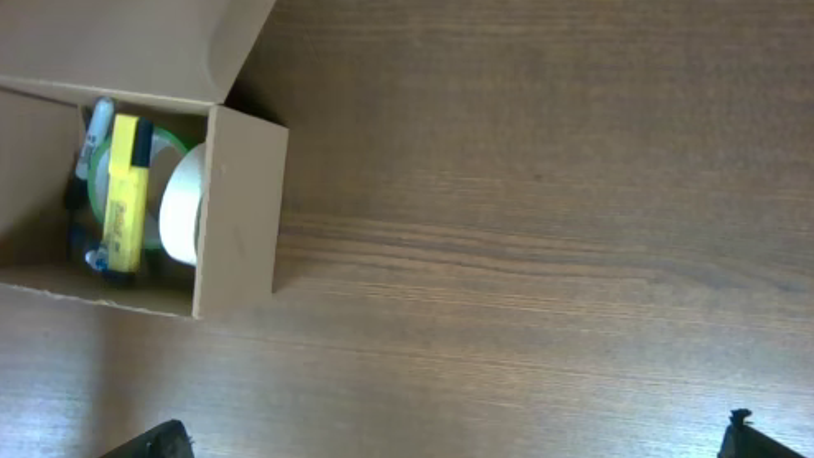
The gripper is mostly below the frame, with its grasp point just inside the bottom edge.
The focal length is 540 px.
claw alignment to the cardboard at pixel (63, 32)	10.5 inches to the left, 2.3 inches up
fingertip plane to the cardboard at pixel (63, 32)	12.3 inches
